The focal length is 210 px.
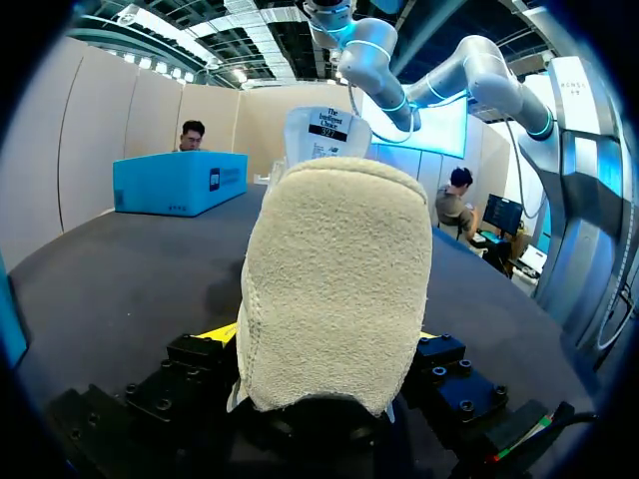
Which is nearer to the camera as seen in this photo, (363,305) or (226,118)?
(363,305)

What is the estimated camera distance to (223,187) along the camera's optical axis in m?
0.52

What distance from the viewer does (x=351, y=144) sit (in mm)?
164

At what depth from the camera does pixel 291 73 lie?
12.773 feet

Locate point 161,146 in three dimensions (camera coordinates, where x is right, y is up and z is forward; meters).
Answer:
(-1.746, 1.099, 1.688)

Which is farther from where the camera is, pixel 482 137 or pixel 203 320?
pixel 482 137

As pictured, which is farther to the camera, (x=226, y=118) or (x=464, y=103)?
(x=226, y=118)

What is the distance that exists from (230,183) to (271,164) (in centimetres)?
197.1

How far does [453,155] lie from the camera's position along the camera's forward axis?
4.397 feet

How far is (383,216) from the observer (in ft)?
0.19

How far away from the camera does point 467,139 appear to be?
1775 millimetres

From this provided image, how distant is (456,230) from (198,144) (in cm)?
240.1

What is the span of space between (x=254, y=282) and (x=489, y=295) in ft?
1.05

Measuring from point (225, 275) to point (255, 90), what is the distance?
2.78 metres

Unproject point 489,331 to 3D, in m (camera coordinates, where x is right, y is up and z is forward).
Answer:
(0.186, -0.094, 0.156)

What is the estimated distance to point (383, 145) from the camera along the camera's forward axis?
5.735 ft

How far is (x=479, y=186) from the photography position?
6.462 ft

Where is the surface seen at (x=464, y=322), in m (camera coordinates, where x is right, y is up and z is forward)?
(0.157, -0.084, 0.174)

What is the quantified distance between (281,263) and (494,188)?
9.520 feet

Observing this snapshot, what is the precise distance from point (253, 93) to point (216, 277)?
278.1cm

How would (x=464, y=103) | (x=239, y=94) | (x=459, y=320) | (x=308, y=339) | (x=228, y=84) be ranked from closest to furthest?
(x=308, y=339) → (x=459, y=320) → (x=464, y=103) → (x=239, y=94) → (x=228, y=84)

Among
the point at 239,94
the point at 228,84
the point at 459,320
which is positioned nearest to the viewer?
the point at 459,320

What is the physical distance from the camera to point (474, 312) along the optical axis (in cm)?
18.9
